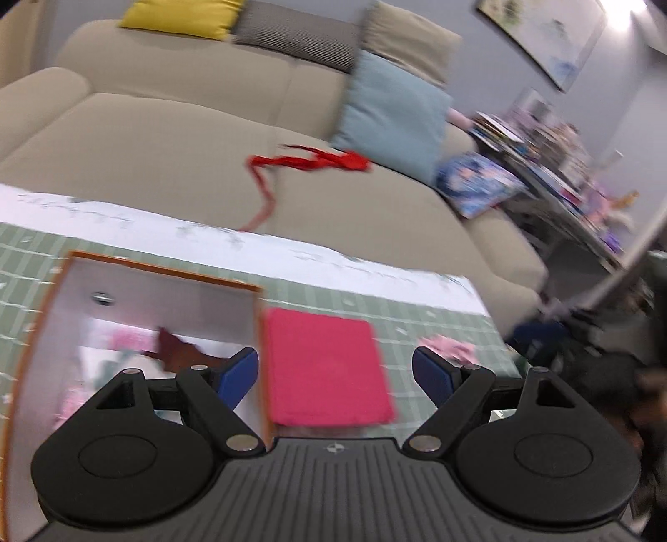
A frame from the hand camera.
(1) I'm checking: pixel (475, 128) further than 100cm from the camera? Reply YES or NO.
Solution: YES.
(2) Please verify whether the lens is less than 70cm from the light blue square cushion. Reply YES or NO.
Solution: NO.
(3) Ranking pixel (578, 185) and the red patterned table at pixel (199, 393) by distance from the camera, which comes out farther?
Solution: No red patterned table in view.
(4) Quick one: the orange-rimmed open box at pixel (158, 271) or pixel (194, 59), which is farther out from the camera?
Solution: pixel (194, 59)
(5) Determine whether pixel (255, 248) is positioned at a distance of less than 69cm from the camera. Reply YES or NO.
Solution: YES.
